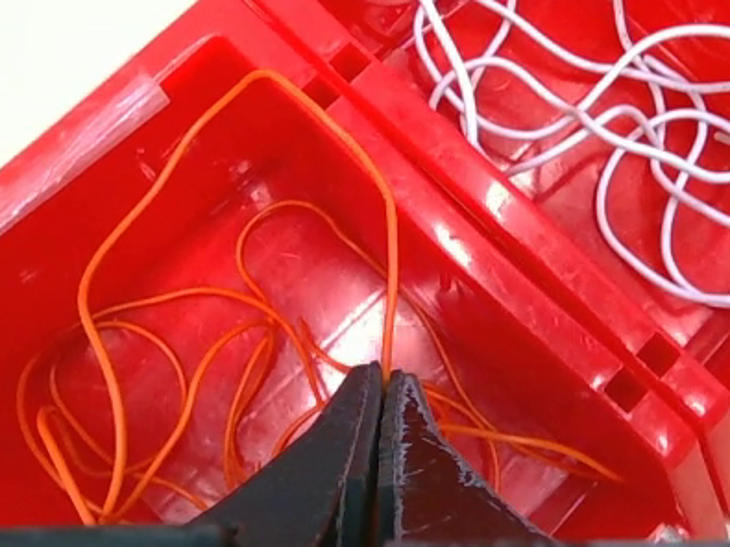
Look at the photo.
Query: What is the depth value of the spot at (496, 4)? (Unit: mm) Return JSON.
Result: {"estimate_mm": 226}
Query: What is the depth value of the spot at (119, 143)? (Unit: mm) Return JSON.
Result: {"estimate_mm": 153}
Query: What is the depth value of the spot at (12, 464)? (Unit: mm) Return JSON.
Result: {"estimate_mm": 170}
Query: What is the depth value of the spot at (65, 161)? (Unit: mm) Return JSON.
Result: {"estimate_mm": 150}
